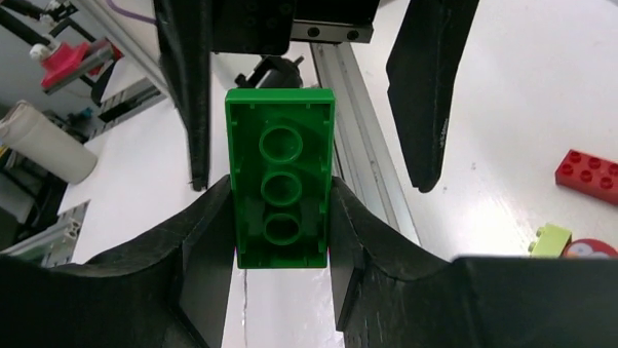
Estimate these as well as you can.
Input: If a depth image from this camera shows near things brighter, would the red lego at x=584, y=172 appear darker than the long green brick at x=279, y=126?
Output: Yes.
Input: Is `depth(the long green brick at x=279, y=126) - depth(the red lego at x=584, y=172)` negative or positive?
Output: Negative.
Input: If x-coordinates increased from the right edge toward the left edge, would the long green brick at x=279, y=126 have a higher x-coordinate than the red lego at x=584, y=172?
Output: Yes.
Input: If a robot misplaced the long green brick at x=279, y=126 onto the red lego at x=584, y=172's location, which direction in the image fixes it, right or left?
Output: Left.
